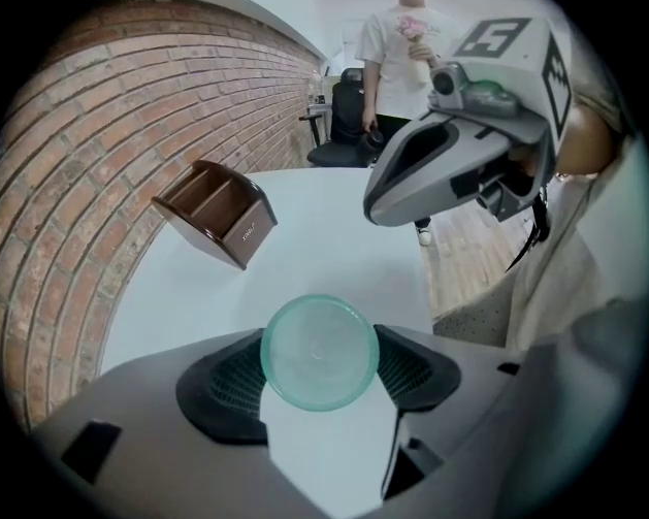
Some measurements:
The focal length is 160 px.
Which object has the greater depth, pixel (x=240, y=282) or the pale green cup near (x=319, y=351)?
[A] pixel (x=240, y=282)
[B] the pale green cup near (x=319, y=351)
A
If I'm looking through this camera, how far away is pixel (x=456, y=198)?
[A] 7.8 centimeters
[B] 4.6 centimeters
A
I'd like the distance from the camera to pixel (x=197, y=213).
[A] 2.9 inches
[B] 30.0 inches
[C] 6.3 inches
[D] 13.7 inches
C
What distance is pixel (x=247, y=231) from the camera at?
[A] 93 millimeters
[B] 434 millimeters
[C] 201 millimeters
C
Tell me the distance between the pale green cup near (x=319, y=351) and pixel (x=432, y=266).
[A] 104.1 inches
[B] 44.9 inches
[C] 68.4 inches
B
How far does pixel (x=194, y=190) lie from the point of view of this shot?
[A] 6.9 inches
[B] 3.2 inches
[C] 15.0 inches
A
